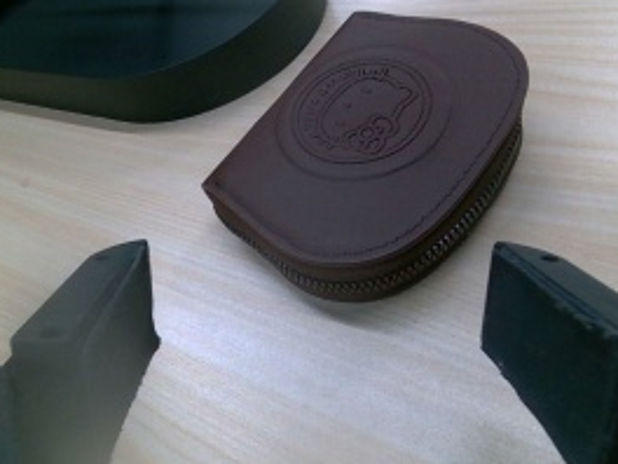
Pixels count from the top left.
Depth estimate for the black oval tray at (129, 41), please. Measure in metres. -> Roughly 0.314 m.
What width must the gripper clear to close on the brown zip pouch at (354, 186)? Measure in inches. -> The brown zip pouch at (354, 186): about 4.3 in.
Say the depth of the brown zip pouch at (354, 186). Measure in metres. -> Maybe 0.159 m.
